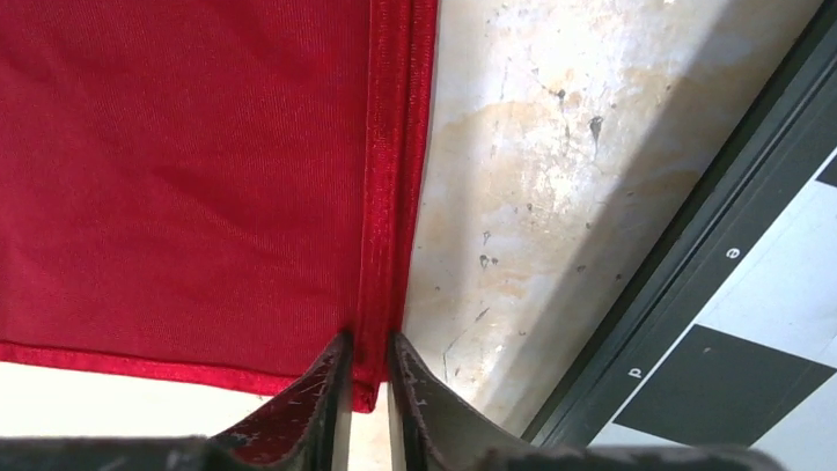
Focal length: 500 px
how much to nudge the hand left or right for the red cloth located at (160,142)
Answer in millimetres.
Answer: 51 millimeters left, roughly.
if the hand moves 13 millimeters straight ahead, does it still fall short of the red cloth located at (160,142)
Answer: yes
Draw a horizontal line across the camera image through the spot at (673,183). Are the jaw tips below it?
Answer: Yes.
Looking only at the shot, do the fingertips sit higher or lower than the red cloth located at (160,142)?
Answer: The fingertips are lower in the shot.
